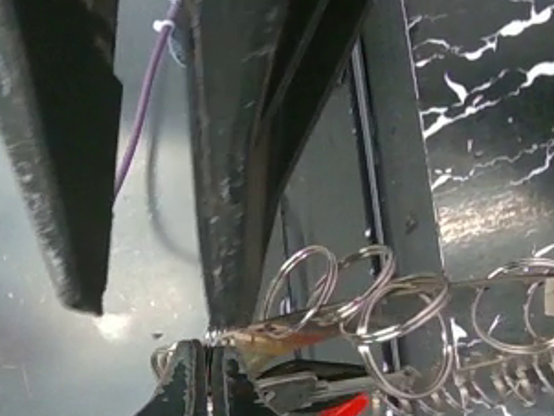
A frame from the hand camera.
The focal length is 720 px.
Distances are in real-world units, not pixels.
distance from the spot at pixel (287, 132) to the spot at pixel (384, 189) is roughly 0.329 m
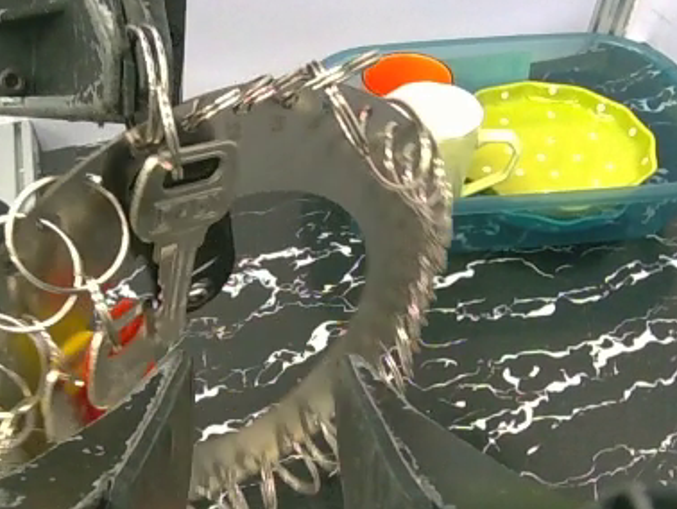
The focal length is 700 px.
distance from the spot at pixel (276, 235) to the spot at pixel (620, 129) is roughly 0.354 m
